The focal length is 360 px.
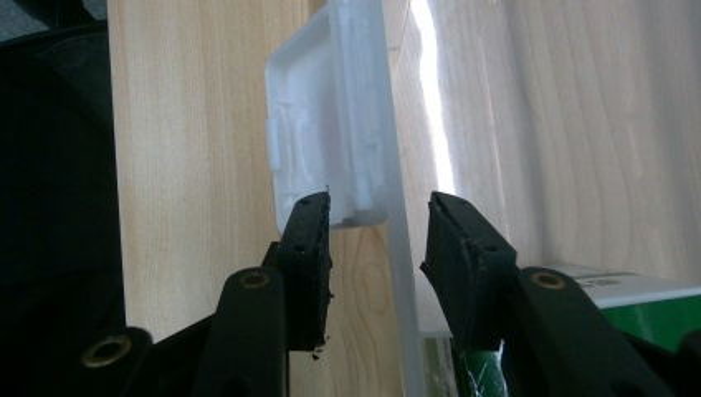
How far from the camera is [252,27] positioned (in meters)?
0.20

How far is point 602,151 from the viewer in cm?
18.2

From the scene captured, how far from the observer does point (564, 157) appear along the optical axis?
183 mm

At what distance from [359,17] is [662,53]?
0.611ft

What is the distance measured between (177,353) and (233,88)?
0.16 metres

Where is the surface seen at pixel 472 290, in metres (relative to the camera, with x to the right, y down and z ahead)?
(0.026, 0.019, 0.075)

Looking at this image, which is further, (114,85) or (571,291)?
(114,85)

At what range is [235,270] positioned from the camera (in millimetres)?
186

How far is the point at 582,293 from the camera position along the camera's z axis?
0.221ft

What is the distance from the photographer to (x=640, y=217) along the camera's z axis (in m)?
0.18

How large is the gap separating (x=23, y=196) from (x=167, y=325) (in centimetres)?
15.6

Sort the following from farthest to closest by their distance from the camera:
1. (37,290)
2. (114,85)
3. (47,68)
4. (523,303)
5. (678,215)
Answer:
(47,68), (37,290), (114,85), (678,215), (523,303)

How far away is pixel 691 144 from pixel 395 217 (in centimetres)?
18.5

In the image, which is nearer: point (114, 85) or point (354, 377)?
point (354, 377)

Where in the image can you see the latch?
(331, 141)

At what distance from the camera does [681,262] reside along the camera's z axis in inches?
6.89

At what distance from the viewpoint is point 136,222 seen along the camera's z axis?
0.627ft

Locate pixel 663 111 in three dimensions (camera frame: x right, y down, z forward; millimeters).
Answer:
(161, -45, 182)
